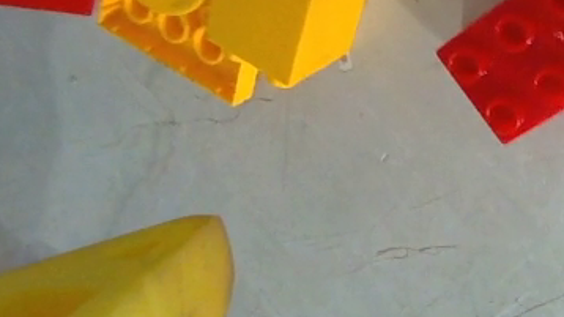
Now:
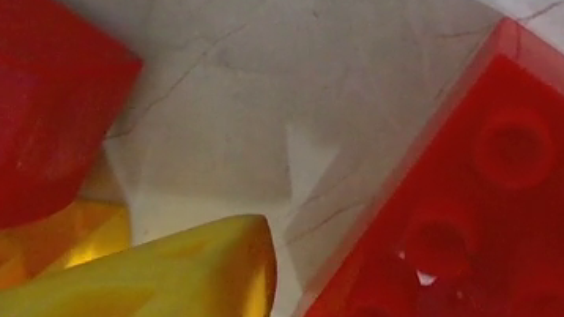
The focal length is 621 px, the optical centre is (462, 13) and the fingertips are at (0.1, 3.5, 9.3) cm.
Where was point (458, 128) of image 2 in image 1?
out of view
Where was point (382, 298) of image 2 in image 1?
[522, 19]
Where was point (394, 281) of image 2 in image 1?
[533, 11]
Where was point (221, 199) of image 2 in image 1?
out of view
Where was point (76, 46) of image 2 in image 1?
out of view
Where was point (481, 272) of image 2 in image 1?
out of view
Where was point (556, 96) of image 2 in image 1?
out of view
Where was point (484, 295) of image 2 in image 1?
out of view
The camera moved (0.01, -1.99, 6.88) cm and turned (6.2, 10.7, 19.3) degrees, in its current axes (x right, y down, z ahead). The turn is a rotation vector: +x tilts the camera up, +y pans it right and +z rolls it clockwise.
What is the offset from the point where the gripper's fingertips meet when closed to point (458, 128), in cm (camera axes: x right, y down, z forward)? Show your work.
Match in image 1: out of view, so can't triangulate
Depth ~ 7.7 cm
Right of the camera = (x - centre x) * depth / focal length = (458 - 462) * 7.7 / 621 = 0.0 cm
Down from the camera = (y - centre y) * depth / focal length = (128 - 13) * 7.7 / 621 = 1.4 cm
Offset = (right, down, depth) - fingertips = (0.0, 1.4, 7.7) - (0.1, 3.5, 9.3) = (-0.1, -2.1, -1.6) cm
Is that point where the fingertips would close? no
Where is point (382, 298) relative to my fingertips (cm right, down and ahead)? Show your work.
Match in image 1: (522, 19)
Lens distortion: small
Corrected for the turn = (522, 19) rotated by (-6.2, -10.7, -19.3) degrees = (418, 85)
Disparity in y = 85 - 298 = -213 px
Pixels from centre = 85 - 13 = 72 px
Depth = (focal length * move down - pixels from centre * move ahead) / disparity = (621 * (-1.99) - 72 * 6.88) / (-213) = (-1235.79 - 495.36) / (-213) = -1731.15 / (-213) = 8.1 cm
Right of the camera = (x - centre x) * depth / focal length = (382 - 462) * 8.1 / 621 = -1.0 cm
Down from the camera = (y - centre y) * depth / focal length = (298 - 13) * 8.1 / 621 = 3.7 cm
Offset = (right, down, depth) - fingertips = (-1.0, 3.7, 8.1) - (0.1, 3.5, 9.3) = (-1.1, 0.2, -1.2) cm
Is that point where the fingertips would close? yes
